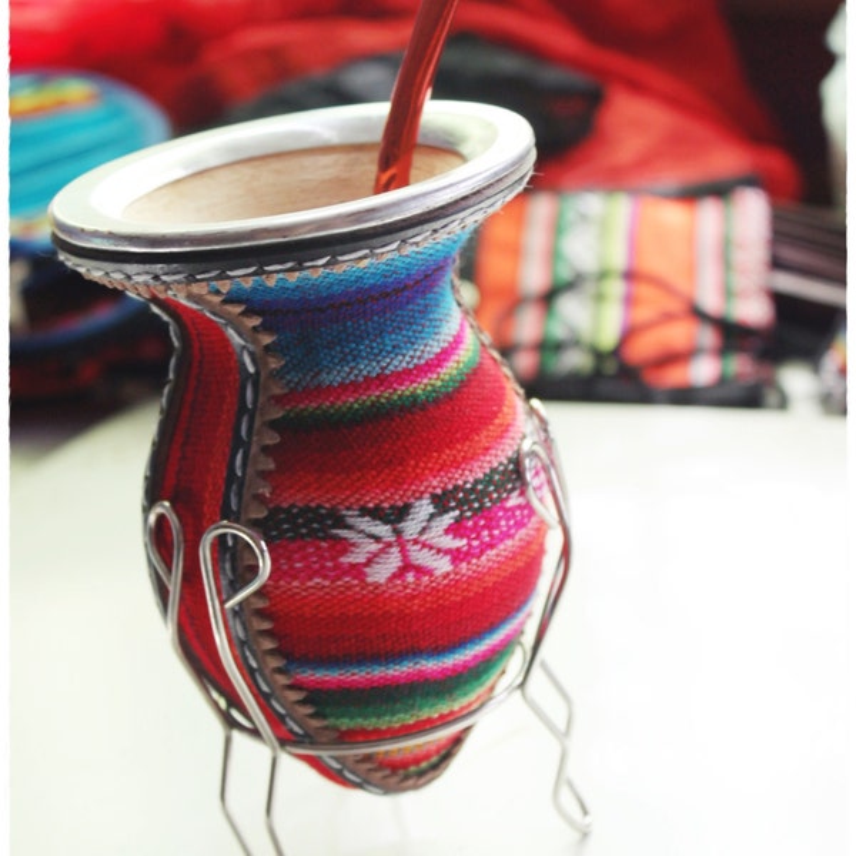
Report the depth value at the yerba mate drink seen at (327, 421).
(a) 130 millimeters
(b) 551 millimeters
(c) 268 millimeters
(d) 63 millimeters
c

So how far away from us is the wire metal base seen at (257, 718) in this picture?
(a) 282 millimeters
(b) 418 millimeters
a

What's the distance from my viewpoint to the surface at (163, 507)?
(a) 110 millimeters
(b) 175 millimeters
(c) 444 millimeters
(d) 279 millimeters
d

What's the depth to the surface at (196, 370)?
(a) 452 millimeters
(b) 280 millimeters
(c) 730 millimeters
b

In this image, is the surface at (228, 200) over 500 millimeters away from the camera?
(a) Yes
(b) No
b

